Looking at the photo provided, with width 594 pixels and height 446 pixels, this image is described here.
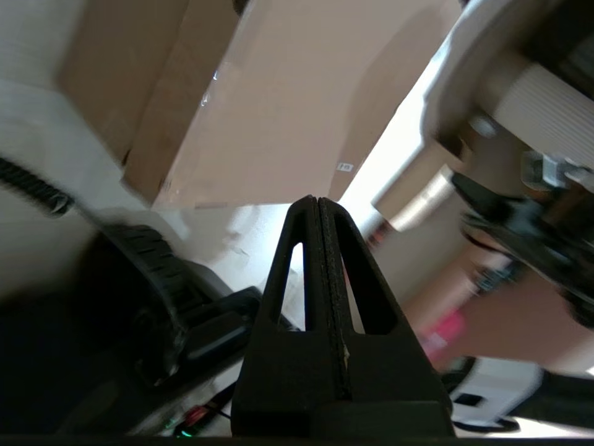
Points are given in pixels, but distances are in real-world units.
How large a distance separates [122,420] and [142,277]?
162mm

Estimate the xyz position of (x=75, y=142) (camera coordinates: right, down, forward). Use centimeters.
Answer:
(-21.5, -7.8, 38.2)

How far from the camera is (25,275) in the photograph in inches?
18.20

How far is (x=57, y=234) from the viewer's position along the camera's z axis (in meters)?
0.452

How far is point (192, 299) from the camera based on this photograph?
0.482 metres

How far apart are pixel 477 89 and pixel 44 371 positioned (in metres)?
1.112

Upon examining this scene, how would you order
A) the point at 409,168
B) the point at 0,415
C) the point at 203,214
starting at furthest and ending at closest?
the point at 409,168
the point at 203,214
the point at 0,415

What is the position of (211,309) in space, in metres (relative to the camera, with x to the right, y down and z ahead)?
(-0.102, 0.102, 0.472)

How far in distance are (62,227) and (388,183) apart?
0.920 metres

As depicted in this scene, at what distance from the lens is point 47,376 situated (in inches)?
15.19

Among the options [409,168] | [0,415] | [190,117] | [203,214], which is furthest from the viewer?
[409,168]

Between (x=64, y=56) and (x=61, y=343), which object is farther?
(x=61, y=343)

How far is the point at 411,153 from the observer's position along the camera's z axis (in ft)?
3.627

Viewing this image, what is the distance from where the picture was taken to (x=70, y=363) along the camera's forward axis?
0.399 meters

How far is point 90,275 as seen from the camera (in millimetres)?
512

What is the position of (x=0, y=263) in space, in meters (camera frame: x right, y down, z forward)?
(-0.323, 0.044, 0.424)

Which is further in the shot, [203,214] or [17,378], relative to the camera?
[203,214]

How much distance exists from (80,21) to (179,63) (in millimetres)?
105

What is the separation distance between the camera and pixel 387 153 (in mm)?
996

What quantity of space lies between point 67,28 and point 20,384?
333mm

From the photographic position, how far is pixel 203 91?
0.880 feet

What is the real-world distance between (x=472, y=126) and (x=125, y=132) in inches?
43.93
